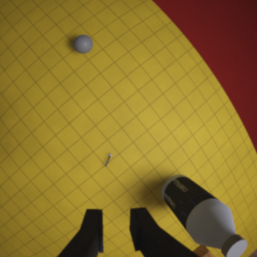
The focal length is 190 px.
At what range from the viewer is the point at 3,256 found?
1.035 feet

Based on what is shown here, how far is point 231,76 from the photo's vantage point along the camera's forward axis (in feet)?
3.464

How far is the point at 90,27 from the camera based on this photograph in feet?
1.037

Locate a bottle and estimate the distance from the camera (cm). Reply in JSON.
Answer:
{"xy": [203, 216], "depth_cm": 21.5}

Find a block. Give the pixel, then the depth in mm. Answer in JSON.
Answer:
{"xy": [204, 253], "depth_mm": 352}

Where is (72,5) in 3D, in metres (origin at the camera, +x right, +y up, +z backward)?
(-0.101, 0.239, -0.307)

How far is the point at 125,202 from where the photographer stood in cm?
34.7

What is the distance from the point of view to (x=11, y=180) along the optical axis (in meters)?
0.311

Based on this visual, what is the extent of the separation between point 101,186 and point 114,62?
225 mm

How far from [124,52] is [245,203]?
0.441 meters

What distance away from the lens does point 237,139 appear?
376 millimetres

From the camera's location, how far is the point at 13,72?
30.0 cm

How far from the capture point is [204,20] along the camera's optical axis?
3.310ft

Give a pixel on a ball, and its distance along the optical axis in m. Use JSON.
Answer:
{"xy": [82, 44], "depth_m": 0.285}

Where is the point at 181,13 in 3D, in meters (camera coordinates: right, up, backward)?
(0.333, 0.683, -0.984)
